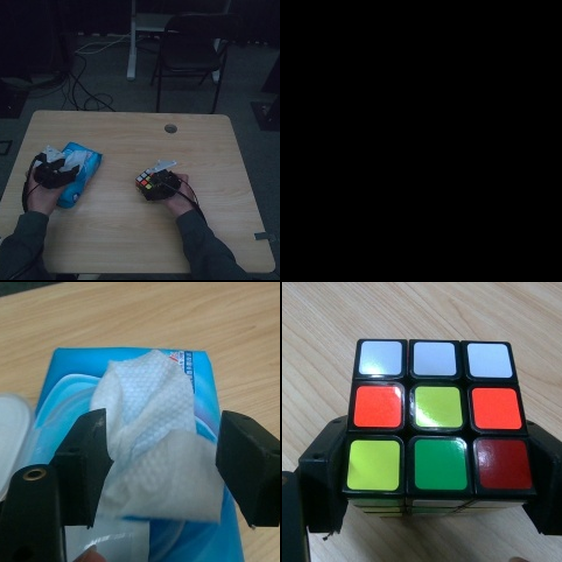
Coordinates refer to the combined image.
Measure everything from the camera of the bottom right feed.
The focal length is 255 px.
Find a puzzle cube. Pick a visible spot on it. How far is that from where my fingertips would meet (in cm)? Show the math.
Where the fingertips would meet: at (424, 436), depth ≈ 11.2 cm
Puzzle cube: at (437, 416), depth ≈ 7.7 cm
Forward = object depth - fingertip depth = 7.7 - 11.2 = -3.5 cm
Right of the fingertips ≈ 0.1 cm
Down from the fingertips ≈ -0.8 cm
Distance = √(forward² + right² + down²) = √((-3.5)² + 0.1² + (-0.8)²) = 3.6 cm
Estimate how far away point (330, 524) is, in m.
0.072
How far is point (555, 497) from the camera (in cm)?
6.7
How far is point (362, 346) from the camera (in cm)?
8.4
